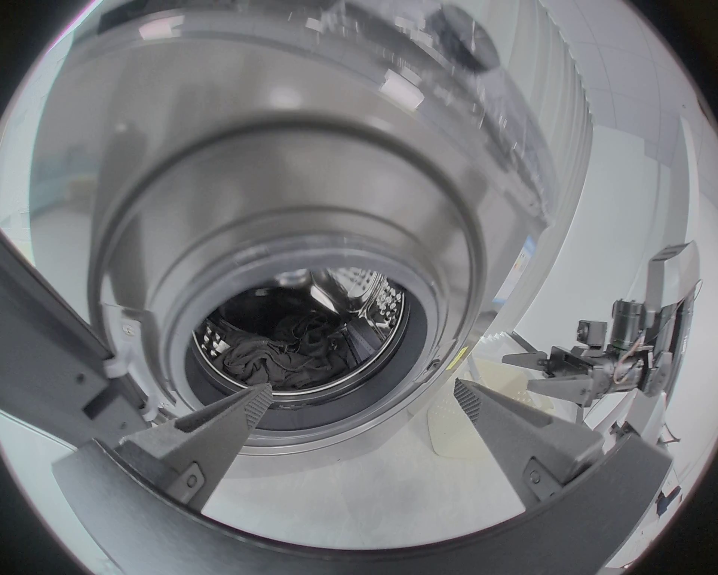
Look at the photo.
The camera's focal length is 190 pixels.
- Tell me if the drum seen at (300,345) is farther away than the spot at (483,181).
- Yes
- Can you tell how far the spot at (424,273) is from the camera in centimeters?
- 17.5 cm
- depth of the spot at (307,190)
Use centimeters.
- 10.3 cm
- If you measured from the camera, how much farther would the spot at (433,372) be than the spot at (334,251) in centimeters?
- 18.3 cm
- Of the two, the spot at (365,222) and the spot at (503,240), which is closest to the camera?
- The spot at (365,222)
